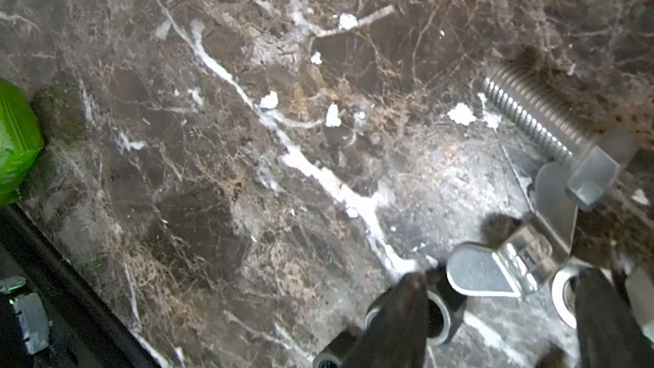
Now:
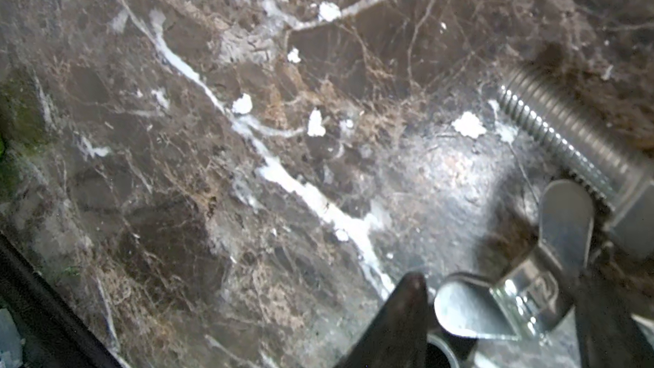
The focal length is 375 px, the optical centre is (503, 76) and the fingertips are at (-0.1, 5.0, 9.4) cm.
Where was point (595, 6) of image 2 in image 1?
[561, 17]
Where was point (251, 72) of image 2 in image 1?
[278, 72]
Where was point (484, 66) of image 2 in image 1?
[474, 65]
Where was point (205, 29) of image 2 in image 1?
[239, 36]
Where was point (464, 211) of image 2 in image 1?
[456, 187]
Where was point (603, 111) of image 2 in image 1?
[568, 101]
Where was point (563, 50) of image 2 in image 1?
[537, 52]
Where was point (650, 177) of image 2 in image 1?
[596, 144]
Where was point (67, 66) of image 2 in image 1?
[111, 69]
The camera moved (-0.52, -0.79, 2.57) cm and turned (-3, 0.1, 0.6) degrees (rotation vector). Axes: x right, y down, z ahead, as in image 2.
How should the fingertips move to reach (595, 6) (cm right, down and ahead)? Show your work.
Same point in image 1: (561, 17)
Lens distortion: small
With the camera's turn undone = (561, 17) rotated by (3, -0.1, -0.6) degrees = (560, -4)
Parallax in x = 560 - 595 = -35 px
Pixels from centre = 560 - 503 = 57 px
Depth = (focal length * move right - pixels from centre * move ahead) / parallax = (375 * (-0.52) - 57 * 2.57) / (-35) = (-195 - 146.49) / (-35) = -341.49 / (-35) = 9.8 cm
Right of the camera = (x - centre x) * depth / focal length = (595 - 503) * 9.8 / 375 = 2.4 cm
Down from the camera = (y - centre y) * depth / focal length = (6 - 76) * 9.8 / 375 = -1.8 cm
Offset = (right, down, depth) - fingertips = (2.4, -1.8, 9.8) - (-0.1, 5.0, 9.4) = (2.5, -6.8, 0.4) cm
Between the fingers? no
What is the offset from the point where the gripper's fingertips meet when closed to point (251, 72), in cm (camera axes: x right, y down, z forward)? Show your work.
Same point in image 1: (278, 72)
Lens distortion: small
With the camera's turn undone = (278, 72) rotated by (3, -0.1, -0.6) degrees = (277, 55)
Parallax in x = 277 - 251 = 26 px
Pixels from centre = 277 - 503 = -226 px
Depth = (focal length * move right - pixels from centre * move ahead) / parallax = (375 * (-0.52) - (-226) * 2.57) / 26 = (-195 - (-580.82)) / 26 = 385.82 / 26 = 14.8 cm
Right of the camera = (x - centre x) * depth / focal length = (251 - 503) * 14.8 / 375 = -9.9 cm
Down from the camera = (y - centre y) * depth / focal length = (72 - 76) * 14.8 / 375 = -0.2 cm
Offset = (right, down, depth) - fingertips = (-9.9, -0.2, 14.8) - (-0.1, 5.0, 9.4) = (-9.8, -5.2, 5.4) cm
Between the fingers? no
